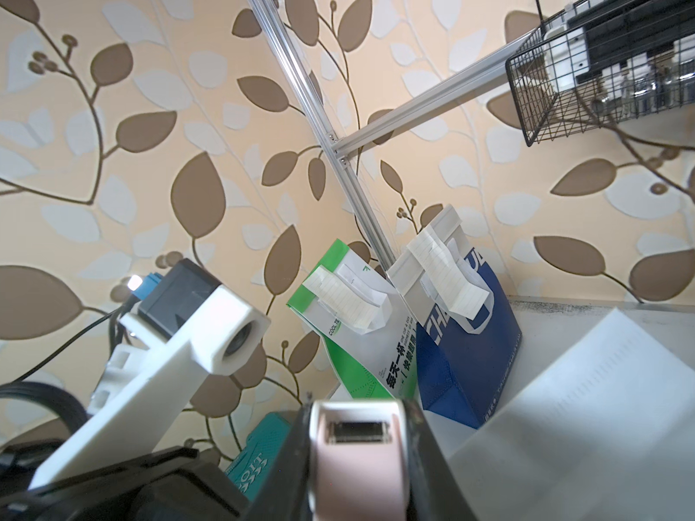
Please determine how far apart the spot at pixel (x=693, y=332) and the spot at pixel (x=432, y=288) are. Report lengths in cm. -> 35.6cm.
What's the distance from my viewpoint to the spot at pixel (x=633, y=381) (cm)? -> 11.1cm.
Does the spot at pixel (x=372, y=434) or the spot at pixel (x=98, y=224) sit farther from the camera? -> The spot at pixel (x=98, y=224).
Which would the camera see as farther away: the spot at pixel (x=693, y=332) or the spot at pixel (x=680, y=364)? -> The spot at pixel (x=693, y=332).
Give the depth of the spot at pixel (x=101, y=32) relative to the camera. Report lengths in cm. -> 48.2cm.
Now find how far the spot at pixel (x=633, y=381) is from the spot at pixel (x=680, y=364). Report lengths in cm. -> 1.8cm.
Any idea how far the spot at pixel (x=372, y=434) is from the spot at pixel (x=98, y=224) (cm)? -> 58.5cm.
How far away does the spot at pixel (x=432, y=288) sit from the point where this was shot (cm)? -> 40.5cm.
